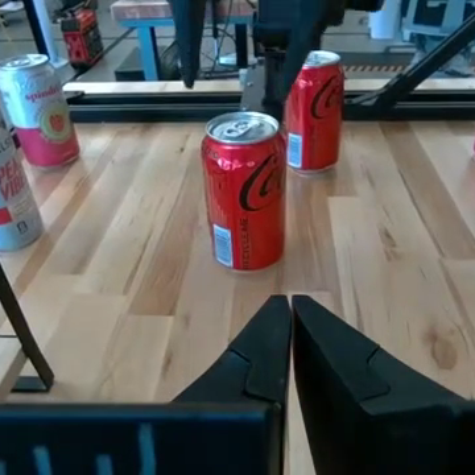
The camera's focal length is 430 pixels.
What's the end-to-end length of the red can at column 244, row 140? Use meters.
0.130
